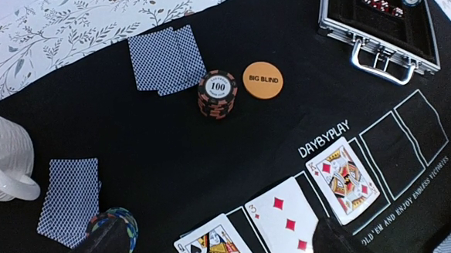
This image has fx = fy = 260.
Input: So is the cream mug @ (3,143) left of the fingers, or right of them? Reply in plain English.
Output: Left, I think.
Input: would 2 inches of forward travel leave the gripper short of the cream mug @ (3,143)
Return a boolean.
Output: True
